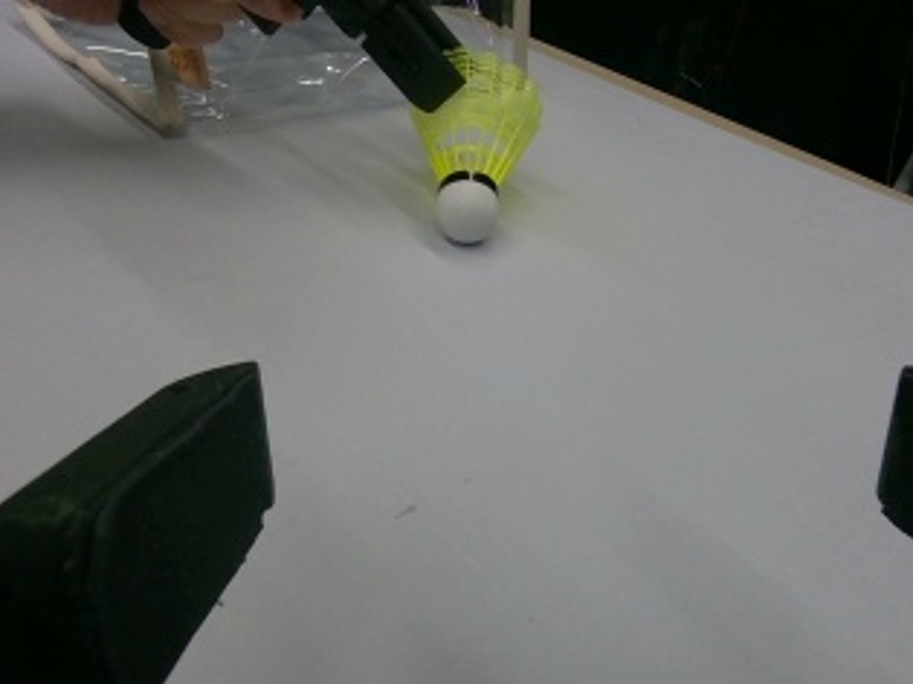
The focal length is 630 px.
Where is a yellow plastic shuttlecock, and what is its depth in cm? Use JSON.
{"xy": [476, 134], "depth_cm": 27.8}
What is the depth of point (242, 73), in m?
0.367
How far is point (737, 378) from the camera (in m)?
0.229
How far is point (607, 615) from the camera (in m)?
0.149
